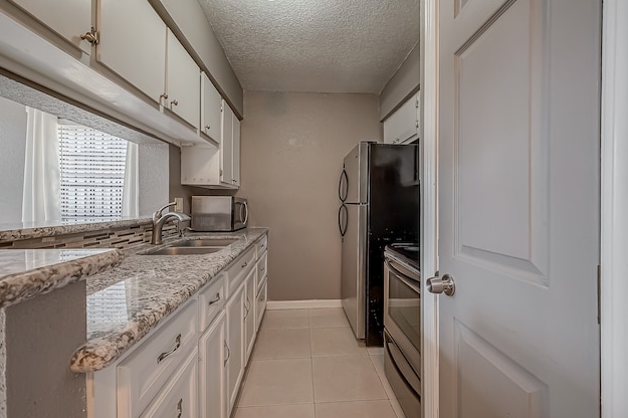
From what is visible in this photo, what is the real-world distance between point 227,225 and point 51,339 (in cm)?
221

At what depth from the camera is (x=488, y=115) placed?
739 millimetres

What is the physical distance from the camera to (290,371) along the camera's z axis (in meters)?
2.07

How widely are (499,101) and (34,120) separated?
96.2 inches

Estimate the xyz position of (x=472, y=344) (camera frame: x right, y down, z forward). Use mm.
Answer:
(448, 382, 807)

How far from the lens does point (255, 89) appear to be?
130 inches

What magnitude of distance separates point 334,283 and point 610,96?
3122 mm

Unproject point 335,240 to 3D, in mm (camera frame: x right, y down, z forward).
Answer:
(249, 372, 3374)

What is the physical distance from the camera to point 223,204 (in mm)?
2590

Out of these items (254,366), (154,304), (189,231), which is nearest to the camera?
(154,304)

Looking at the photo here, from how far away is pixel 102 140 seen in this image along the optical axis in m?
2.17

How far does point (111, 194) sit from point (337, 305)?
8.19 ft

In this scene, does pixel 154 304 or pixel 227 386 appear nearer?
pixel 154 304

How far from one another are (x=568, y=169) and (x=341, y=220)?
8.85ft

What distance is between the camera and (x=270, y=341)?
99.6 inches

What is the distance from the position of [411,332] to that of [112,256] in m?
1.43

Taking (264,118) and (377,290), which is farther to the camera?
(264,118)

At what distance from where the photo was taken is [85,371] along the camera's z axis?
47cm

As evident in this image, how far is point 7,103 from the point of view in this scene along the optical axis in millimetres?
1366

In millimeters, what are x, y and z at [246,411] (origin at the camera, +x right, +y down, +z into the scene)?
(-391, 1176, 1667)

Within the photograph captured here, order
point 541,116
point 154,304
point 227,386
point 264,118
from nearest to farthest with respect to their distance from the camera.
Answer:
point 541,116
point 154,304
point 227,386
point 264,118

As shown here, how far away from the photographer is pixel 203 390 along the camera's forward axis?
1.06 metres

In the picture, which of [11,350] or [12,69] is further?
[12,69]
